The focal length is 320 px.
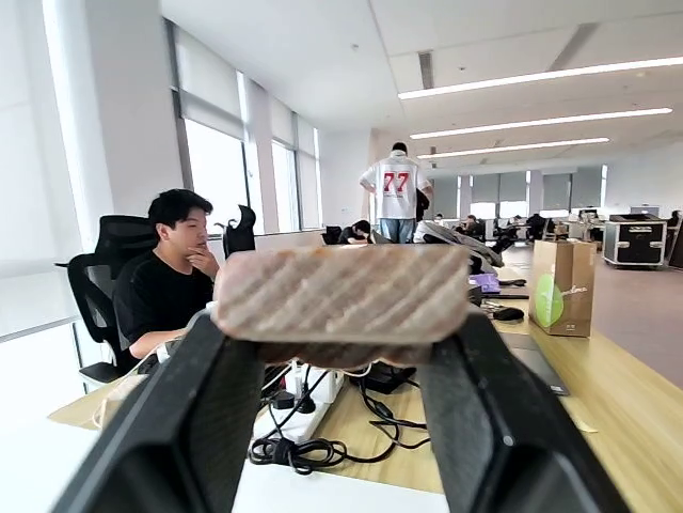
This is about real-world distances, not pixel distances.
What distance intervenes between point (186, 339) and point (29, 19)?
220.8 cm

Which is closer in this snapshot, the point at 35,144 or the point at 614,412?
the point at 614,412

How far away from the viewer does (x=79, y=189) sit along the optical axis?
157.9 cm

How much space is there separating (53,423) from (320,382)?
483 millimetres

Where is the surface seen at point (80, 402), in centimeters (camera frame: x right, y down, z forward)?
(-52.9, 25.7, 65.6)

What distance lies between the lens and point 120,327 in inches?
44.41

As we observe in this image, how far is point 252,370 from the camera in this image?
0.256ft

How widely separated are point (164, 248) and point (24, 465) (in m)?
0.861

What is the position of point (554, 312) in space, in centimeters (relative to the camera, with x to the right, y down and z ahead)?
(62.1, 10.7, 94.6)

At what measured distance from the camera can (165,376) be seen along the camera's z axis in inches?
2.44

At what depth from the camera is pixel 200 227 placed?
1.240m

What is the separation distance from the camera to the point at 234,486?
74 millimetres

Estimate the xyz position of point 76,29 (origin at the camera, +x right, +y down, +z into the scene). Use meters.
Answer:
(-1.196, -1.112, 1.432)

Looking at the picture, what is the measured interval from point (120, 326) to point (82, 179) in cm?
91.2

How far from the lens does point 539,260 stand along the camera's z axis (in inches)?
41.75

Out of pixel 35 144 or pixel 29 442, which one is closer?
pixel 29 442

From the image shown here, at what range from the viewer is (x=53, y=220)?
1539 millimetres

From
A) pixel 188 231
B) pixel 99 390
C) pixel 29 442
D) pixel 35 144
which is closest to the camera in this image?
pixel 29 442

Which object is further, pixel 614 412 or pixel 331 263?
pixel 614 412

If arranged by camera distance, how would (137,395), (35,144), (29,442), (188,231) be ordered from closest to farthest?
(137,395) → (29,442) → (188,231) → (35,144)

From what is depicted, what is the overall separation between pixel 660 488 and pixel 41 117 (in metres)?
2.304

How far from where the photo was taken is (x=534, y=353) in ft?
2.641

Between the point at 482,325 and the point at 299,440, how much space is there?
492 millimetres
